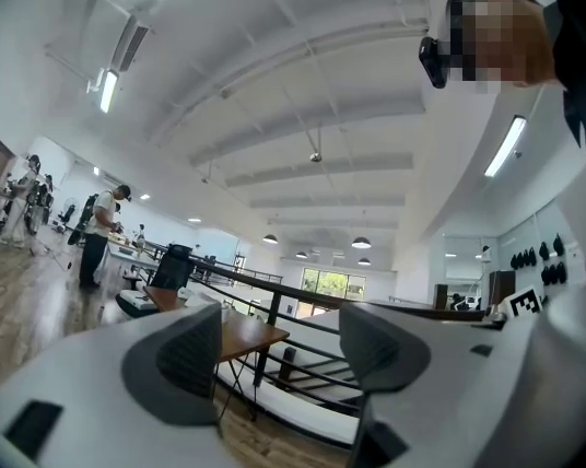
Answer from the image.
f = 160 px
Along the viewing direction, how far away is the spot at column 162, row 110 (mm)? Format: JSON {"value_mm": 2193}
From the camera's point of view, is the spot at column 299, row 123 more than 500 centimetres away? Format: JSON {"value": false}
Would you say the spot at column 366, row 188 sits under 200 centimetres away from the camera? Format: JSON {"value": false}
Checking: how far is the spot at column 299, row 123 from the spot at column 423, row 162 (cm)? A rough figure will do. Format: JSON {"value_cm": 272}
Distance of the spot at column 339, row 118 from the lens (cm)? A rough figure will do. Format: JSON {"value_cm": 221}
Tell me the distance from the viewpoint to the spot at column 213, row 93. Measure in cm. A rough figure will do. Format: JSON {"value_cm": 183}
